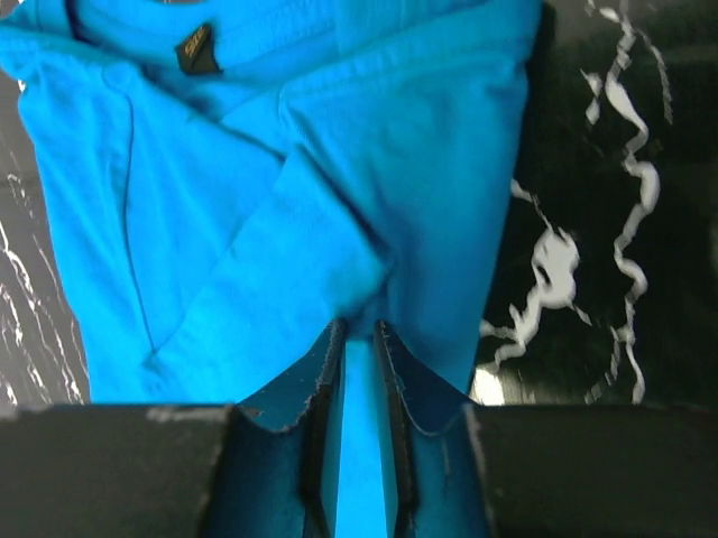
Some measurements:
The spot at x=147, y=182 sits 185 mm from the camera.
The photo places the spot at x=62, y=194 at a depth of 212 mm.
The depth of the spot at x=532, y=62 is 107 mm.
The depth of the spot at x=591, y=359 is 120 mm.
